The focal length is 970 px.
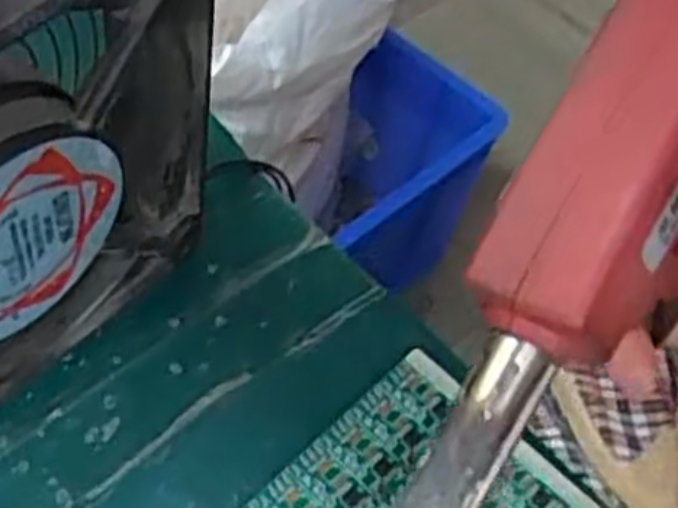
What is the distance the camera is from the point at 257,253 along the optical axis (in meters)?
0.29

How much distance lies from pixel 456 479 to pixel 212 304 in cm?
10.7

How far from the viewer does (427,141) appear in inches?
48.12

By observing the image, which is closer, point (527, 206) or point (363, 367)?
point (527, 206)

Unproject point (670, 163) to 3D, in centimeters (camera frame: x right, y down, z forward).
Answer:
(6.1, -1.7, 20.0)

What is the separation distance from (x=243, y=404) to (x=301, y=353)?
0.02 meters

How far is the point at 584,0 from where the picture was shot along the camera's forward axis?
1687 mm

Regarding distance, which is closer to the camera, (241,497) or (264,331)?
(241,497)

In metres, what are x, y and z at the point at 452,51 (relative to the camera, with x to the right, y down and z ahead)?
(0.161, -0.299, 1.492)

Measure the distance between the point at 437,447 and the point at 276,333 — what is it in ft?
0.29

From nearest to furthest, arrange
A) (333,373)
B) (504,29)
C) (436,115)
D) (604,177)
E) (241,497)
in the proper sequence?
1. (604,177)
2. (241,497)
3. (333,373)
4. (436,115)
5. (504,29)

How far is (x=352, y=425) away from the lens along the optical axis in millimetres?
265

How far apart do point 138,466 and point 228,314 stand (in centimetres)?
5.2

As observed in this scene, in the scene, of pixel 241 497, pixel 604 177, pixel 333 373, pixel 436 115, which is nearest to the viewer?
pixel 604 177

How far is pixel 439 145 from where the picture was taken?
4.036 feet

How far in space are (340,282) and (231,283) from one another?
0.03 m

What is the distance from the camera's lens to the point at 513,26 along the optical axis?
1570mm

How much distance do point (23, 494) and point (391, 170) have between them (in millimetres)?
1016

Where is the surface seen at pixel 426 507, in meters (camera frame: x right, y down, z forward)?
(0.016, 0.049, 0.197)

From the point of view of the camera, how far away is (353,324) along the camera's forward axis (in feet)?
0.93

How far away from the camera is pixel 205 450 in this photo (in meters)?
0.26

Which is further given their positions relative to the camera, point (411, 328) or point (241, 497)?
point (411, 328)

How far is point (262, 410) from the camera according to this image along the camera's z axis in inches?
10.43
